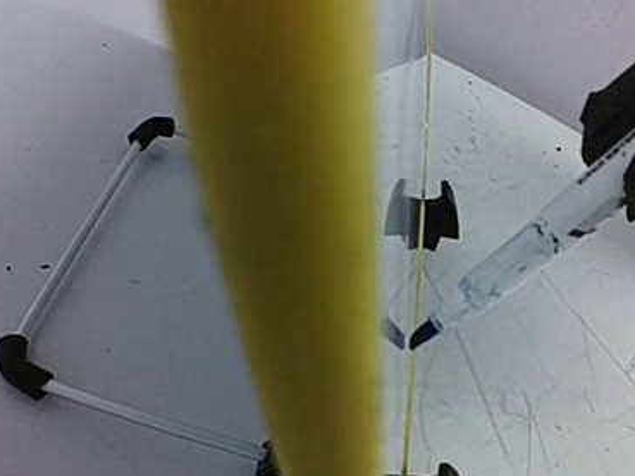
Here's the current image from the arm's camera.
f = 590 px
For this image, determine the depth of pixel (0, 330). Around 19.5 centimetres
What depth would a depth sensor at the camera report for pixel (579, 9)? Around 47.9 centimetres
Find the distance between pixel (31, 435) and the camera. Around 17.4 centimetres
